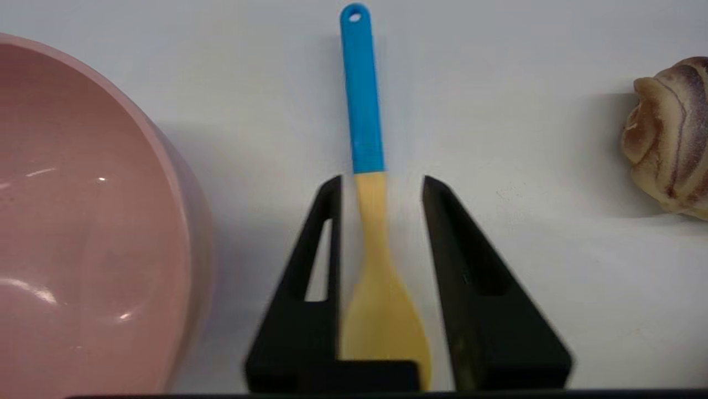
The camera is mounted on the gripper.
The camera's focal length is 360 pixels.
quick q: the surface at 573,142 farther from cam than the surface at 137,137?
yep

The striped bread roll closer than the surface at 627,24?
yep

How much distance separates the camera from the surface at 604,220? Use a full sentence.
In camera coordinates, the surface at 604,220 has a depth of 7.0 inches.

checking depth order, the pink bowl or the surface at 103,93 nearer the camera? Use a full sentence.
Looking at the pink bowl and the surface at 103,93, what sits nearer the lens is the surface at 103,93.

